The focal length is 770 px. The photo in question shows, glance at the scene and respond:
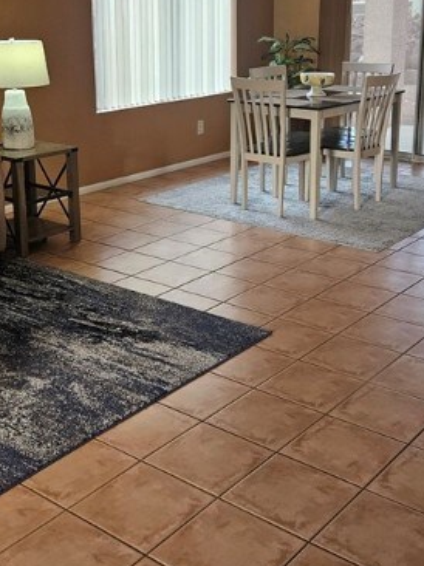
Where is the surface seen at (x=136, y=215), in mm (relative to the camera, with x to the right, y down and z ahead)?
(-501, -454, 5124)

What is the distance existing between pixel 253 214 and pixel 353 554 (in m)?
3.26

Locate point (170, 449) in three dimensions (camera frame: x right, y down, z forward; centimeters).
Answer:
(-13, 53, 254)

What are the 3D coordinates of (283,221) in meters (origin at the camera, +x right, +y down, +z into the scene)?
(0.46, -0.40, 4.94)

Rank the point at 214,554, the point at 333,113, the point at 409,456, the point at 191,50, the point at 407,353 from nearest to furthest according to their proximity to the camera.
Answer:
the point at 214,554 < the point at 409,456 < the point at 407,353 < the point at 333,113 < the point at 191,50

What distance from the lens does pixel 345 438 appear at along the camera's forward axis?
8.53ft

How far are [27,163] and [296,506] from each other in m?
2.81

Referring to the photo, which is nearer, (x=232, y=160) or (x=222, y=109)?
(x=232, y=160)

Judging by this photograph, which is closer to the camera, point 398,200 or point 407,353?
point 407,353

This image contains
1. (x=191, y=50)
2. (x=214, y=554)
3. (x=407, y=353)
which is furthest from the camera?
(x=191, y=50)

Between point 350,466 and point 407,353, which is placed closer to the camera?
point 350,466

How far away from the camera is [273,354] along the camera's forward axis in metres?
3.18

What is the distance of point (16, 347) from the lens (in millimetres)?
3239

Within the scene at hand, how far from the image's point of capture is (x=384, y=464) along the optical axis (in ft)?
8.07

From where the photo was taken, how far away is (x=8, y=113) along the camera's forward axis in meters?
4.32

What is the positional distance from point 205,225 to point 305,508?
284 cm

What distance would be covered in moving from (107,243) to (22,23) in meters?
1.61

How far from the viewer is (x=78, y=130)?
544cm

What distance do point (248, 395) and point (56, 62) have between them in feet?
10.5

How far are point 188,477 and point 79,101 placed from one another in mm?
3636

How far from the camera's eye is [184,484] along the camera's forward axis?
237cm

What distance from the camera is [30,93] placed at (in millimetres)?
5067

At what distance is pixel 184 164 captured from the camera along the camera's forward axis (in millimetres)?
6488
